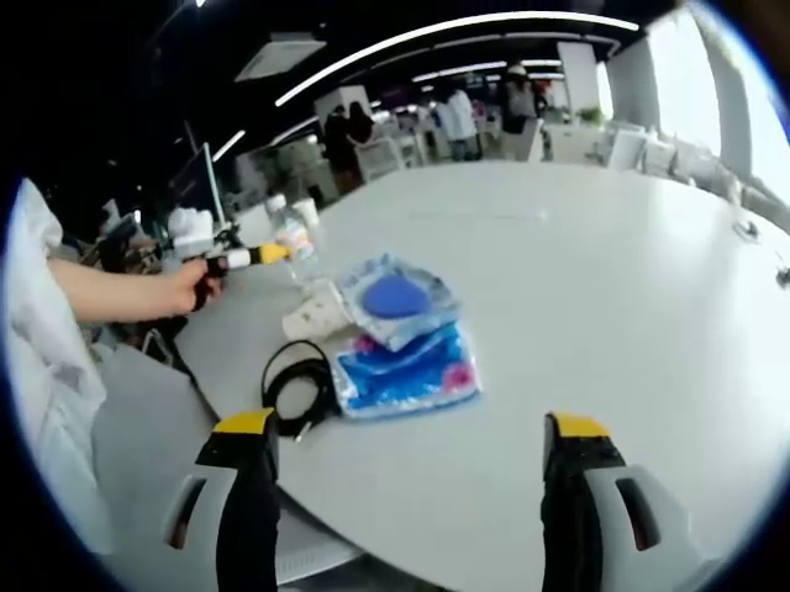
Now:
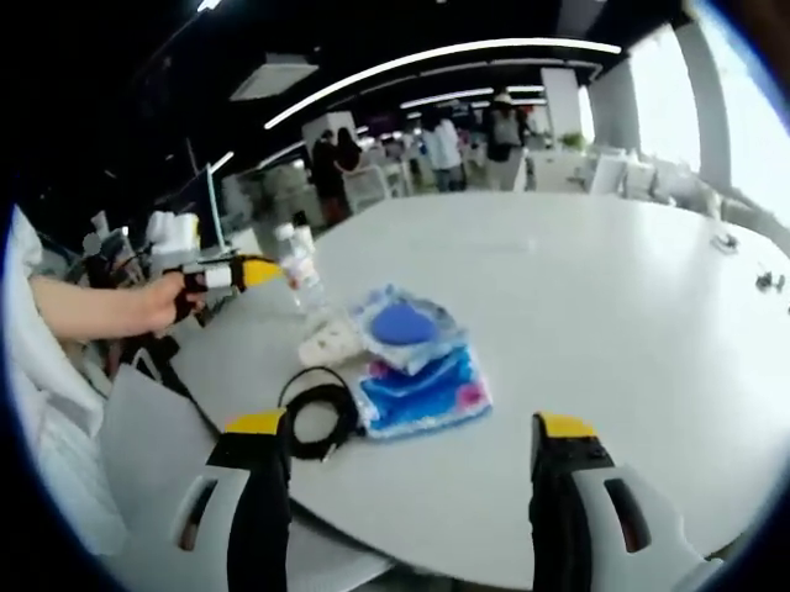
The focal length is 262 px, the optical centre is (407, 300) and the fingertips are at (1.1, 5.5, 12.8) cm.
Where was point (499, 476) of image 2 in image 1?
[484, 467]
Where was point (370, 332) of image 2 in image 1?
[361, 304]
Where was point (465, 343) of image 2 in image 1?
[456, 317]
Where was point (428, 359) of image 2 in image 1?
[415, 334]
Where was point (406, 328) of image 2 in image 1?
[398, 300]
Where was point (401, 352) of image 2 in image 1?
[388, 326]
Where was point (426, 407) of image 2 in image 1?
[409, 387]
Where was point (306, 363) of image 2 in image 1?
[290, 336]
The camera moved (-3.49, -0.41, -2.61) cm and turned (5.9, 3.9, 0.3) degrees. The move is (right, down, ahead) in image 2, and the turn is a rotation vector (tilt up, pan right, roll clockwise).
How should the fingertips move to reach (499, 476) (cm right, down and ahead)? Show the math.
Match in image 1: (484, 467)
Lens distortion: too large to triangulate
Estimated depth ~ 18.5 cm
Right of the camera ~ 8.3 cm
Down from the camera ~ 15.8 cm
Offset = (right, down, depth) - fingertips = (8.3, 15.8, 18.5) - (1.1, 5.5, 12.8) = (7.2, 10.3, 5.7) cm
Between the fingers? no
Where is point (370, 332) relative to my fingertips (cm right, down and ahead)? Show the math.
Match in image 1: (361, 304)
Lens distortion: small
Corrected for the turn = (361, 304) rotated by (-5.9, -3.9, -0.3) degrees = (342, 332)
Disparity in x = 342 - 370 = -28 px
Pixels from centre = 342 - 407 = -65 px
Depth = (focal length * move right - pixels from centre * move ahead) / disparity = (262 * (-3.49) - (-65) * (-2.61)) / (-28) = (-914.38 - 169.65) / (-28) = -1084.03 / (-28) = 38.7 cm
Right of the camera = (x - centre x) * depth / focal length = (370 - 407) * 38.7 / 262 = -5.5 cm
Down from the camera = (y - centre y) * depth / focal length = (332 - 300) * 38.7 / 262 = 4.7 cm
Offset = (right, down, depth) - fingertips = (-5.5, 4.7, 38.7) - (1.1, 5.5, 12.8) = (-6.6, -0.8, 25.9) cm
Between the fingers? no
